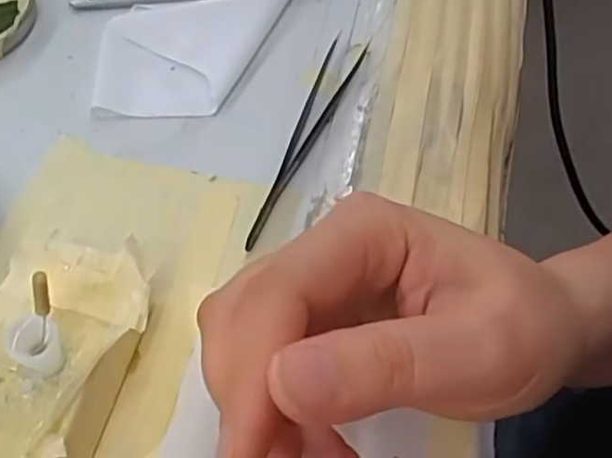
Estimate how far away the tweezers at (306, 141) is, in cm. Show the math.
Opposite edges: (366, 44), (244, 247)
Physical size across the line of sight ≈ 10.5 cm
Apparent size = √((366 - 244)² + (247 - 44)²) = 237 px
Focal length ≈ 670 px
Depth = focal length × physical size / apparent size = 670 × 10.5 / 237 = 29.7 cm
